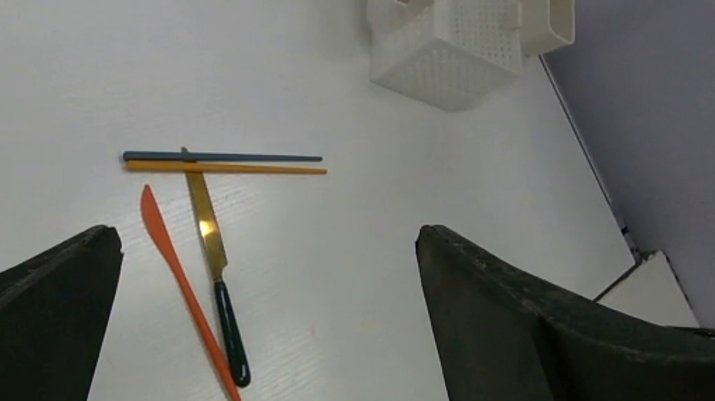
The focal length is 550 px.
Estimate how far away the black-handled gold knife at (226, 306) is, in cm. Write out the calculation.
Real size ≈ 17.2 cm
Edge pixels: (196, 174), (244, 385)
Size in the image = √((244 − 196)² + (385 − 174)²) = 216 px
Distance from the camera = focal length × real size ÷ size in the image = 550 × 17.2 ÷ 216 = 43.8 cm
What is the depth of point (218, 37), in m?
0.510
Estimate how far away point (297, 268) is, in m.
0.479
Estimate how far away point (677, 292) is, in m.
0.755
